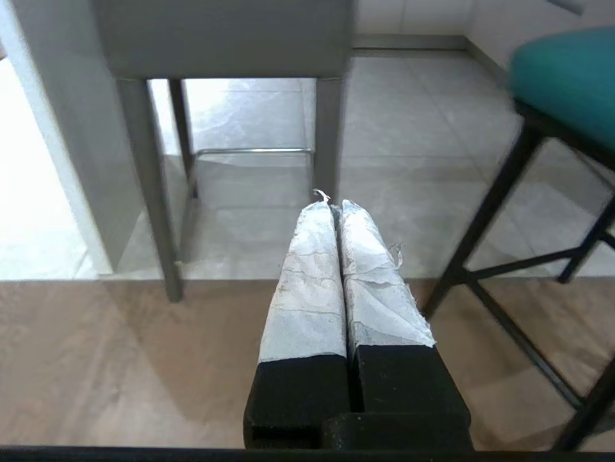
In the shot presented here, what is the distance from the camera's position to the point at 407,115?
180.6 centimetres

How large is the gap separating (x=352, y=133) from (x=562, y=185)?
0.76 meters

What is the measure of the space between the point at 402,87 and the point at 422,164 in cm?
70.9

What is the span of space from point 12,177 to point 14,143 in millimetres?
252

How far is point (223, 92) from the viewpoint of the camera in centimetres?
193.8

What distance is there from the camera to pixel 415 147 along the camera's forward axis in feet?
5.23

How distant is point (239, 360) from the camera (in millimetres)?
874

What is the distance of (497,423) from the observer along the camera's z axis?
2.616 feet

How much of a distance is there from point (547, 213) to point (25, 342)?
145.1cm

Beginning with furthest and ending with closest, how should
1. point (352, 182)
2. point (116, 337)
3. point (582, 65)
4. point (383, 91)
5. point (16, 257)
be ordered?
point (383, 91) → point (352, 182) → point (16, 257) → point (116, 337) → point (582, 65)

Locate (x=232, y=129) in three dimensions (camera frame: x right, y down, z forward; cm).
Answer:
(-30.2, -40.3, 166.4)

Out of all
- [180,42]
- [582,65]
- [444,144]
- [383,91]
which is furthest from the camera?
[383,91]

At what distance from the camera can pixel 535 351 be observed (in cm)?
69.2

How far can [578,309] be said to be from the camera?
101.3 cm

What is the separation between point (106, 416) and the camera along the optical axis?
0.77 metres

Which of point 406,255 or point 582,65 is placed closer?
point 582,65

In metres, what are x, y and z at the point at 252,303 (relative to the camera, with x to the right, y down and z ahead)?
(-0.131, 0.173, 0.991)

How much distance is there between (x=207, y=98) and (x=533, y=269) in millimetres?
1484

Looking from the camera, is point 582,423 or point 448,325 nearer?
point 582,423

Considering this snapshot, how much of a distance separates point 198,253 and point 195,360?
0.33 metres

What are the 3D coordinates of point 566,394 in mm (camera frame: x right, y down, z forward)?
(397, 250, 641)

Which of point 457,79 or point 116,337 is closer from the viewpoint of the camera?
point 116,337

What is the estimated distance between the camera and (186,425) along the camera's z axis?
766mm
